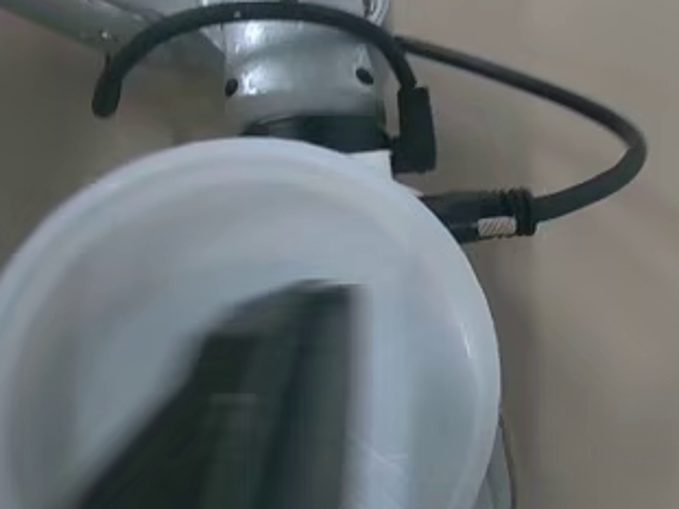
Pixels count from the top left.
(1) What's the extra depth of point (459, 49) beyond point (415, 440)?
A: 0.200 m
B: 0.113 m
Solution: A
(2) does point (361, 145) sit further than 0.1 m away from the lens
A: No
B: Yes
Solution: B
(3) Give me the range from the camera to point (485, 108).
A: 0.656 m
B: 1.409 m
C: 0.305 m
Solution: C
